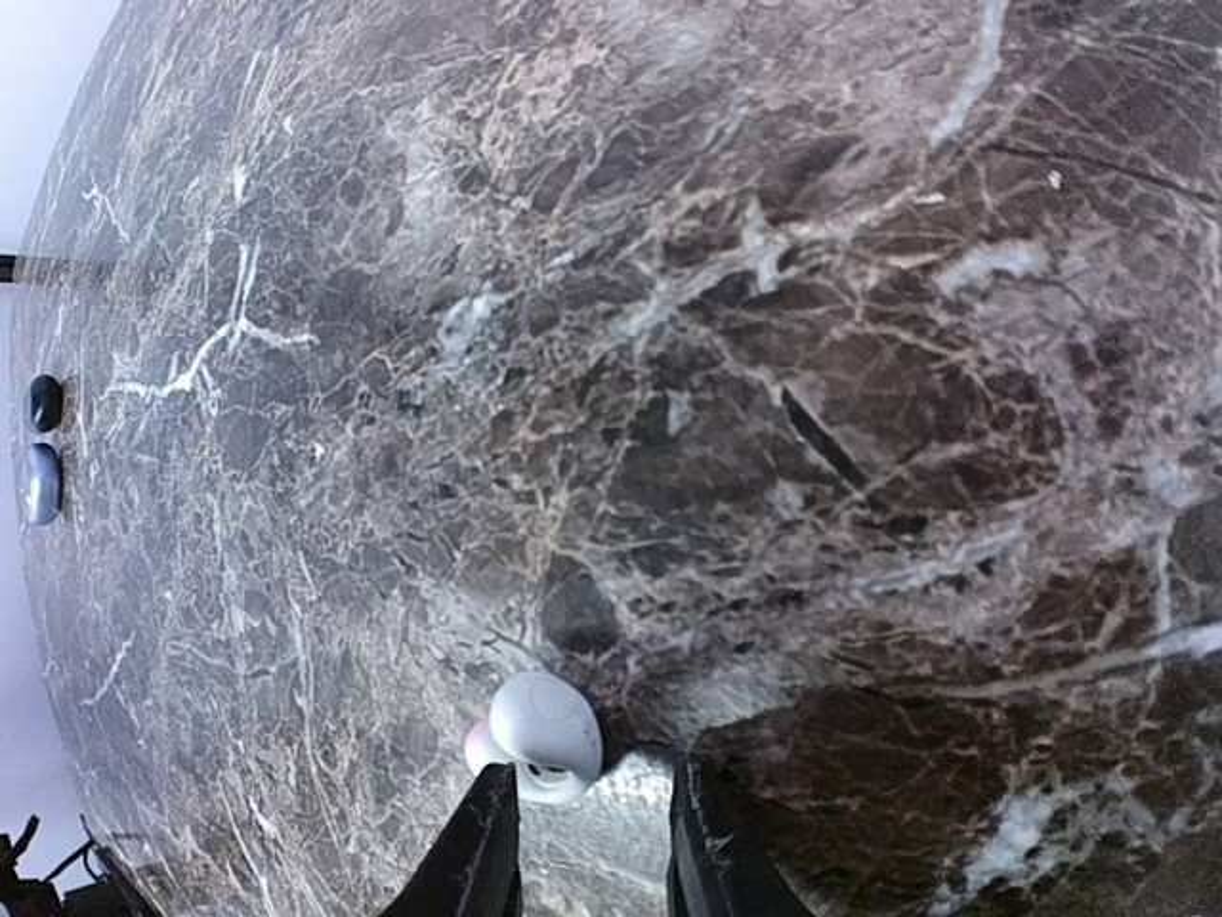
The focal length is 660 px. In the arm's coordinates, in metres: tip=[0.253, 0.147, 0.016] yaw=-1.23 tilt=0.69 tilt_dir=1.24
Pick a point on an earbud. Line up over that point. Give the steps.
Earbud: at (541, 730)
Spot straight below the gripper: (628, 766)
Error right in the picture: about -0.012 m
Error up in the picture: about 0.008 m
Picture right, in the arm's axes = (cos(yaw), sin(yaw)) = (cos(-1.23), sin(-1.23)) = (0.334, -0.942)
Picture up, in the arm's axes = (-sin(yaw), cos(yaw)) = (0.942, 0.334)
Move = error right * picture right + error up * picture up = -0.012 * (0.334, -0.942) + 0.008 * (0.942, 0.334) = (0.004, 0.014) m
New position = tip + move = (0.253, 0.147) + (0.004, 0.014) = (0.257, 0.161) m
Length of the move = sqrt(0.004^2 + 0.014^2) = 0.015 m
Lined up before moving (within 0.02 m)? 0.015 < 0.02, so yes
